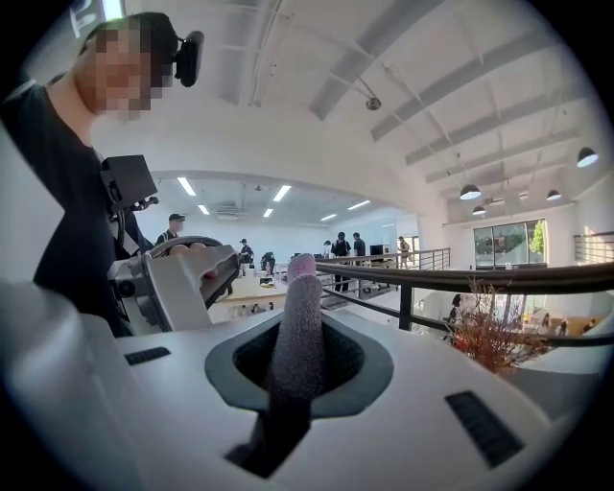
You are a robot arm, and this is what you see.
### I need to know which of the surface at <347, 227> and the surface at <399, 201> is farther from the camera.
The surface at <347, 227> is further.

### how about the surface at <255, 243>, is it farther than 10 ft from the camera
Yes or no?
yes

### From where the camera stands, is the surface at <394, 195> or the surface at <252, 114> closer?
The surface at <252, 114>, it seems.

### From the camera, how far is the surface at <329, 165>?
7.7 ft from the camera.

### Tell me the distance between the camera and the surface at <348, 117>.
I'd say 7.9 ft.

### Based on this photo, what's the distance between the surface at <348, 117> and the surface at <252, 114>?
That's roughly 6.3 ft.

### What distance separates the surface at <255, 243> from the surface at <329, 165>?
~16.5 ft

